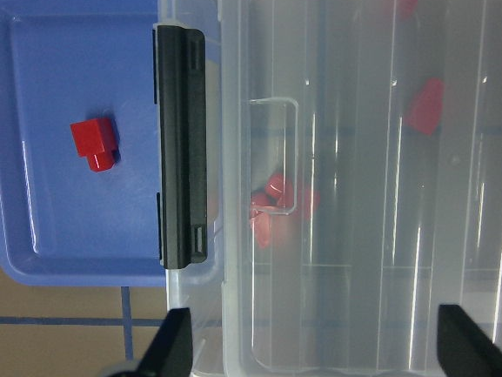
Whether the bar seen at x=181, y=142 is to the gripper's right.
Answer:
nope
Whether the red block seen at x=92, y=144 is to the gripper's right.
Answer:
nope
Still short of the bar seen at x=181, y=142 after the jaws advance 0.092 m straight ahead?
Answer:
yep
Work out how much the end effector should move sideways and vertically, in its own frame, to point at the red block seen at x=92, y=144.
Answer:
21.7 cm left, 5.4 cm up
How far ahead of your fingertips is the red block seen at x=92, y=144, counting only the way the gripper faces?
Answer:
~28.1 cm
